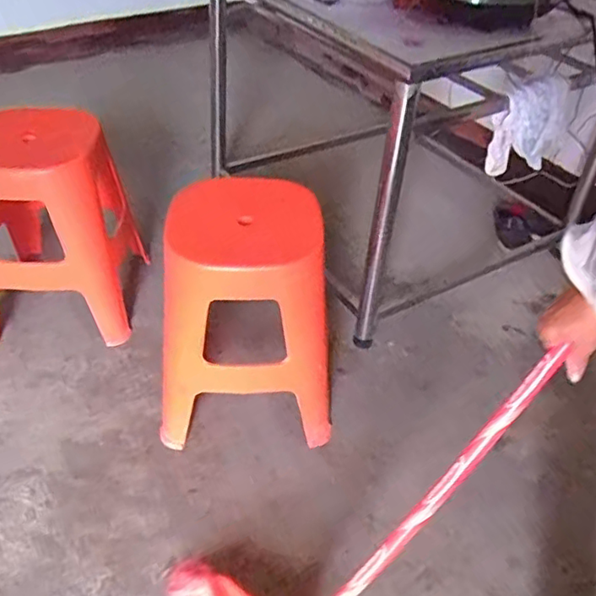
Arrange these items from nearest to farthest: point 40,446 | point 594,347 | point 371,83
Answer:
point 594,347, point 40,446, point 371,83

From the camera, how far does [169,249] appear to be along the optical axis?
38.76 inches

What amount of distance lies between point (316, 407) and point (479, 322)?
1.853 ft

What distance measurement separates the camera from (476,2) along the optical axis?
1128mm

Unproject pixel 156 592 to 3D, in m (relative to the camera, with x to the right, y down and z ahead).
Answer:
(-0.238, 0.495, 0.995)

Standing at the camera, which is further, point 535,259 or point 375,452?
point 535,259

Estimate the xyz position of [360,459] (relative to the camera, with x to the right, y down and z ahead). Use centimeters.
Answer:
(13.0, 33.4, 122.5)

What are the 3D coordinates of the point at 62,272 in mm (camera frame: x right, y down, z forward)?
(-522, -57, 1303)

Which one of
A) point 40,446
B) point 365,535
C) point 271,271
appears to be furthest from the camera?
point 40,446

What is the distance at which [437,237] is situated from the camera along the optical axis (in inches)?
72.15

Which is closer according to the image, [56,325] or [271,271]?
[271,271]

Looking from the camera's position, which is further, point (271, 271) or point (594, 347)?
point (271, 271)

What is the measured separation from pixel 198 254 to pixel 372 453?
1.872 feet

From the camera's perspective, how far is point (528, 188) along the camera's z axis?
5.830ft

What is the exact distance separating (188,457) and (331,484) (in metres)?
0.29

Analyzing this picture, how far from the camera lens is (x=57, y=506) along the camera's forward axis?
1121 mm

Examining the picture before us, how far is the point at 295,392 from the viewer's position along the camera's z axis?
1167 mm

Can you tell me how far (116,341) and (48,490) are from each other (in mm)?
401

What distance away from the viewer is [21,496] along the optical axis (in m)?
1.14

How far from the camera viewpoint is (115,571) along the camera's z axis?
104.1 centimetres

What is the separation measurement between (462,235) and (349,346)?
61.0cm

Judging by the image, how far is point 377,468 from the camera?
120.6 centimetres

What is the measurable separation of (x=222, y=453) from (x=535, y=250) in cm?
101.9
